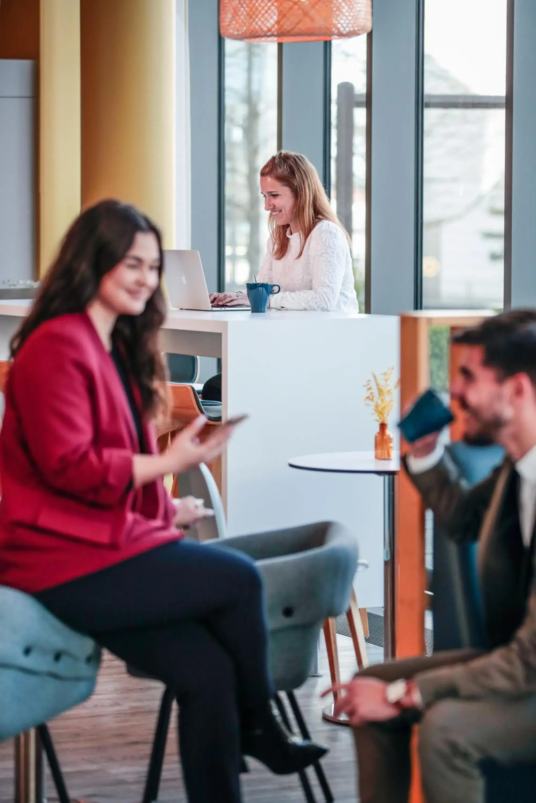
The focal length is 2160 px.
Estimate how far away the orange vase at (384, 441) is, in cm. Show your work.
Opposite edges: (383, 423), (383, 460)
Real size: about 10.6 cm
Size in the image = 460 - 423 = 37 px
Distance = focal length * real size / size in the image = 2160 * 10.6 / 37 = 618.8 cm
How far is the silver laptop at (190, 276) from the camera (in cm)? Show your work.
Opposite edges: (180, 249), (191, 310)
Real size: about 22.8 cm
Size in the image = sqrt((191 - 180)^2 + (310 - 249)^2) = 62 px
Distance = focal length * real size / size in the image = 2160 * 22.8 / 62 = 794.3 cm
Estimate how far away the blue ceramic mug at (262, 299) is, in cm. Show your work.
Opposite edges: (246, 289), (280, 289)
Real size: about 11.3 cm
Size in the image = 280 - 246 = 34 px
Distance = focal length * real size / size in the image = 2160 * 11.3 / 34 = 717.9 cm
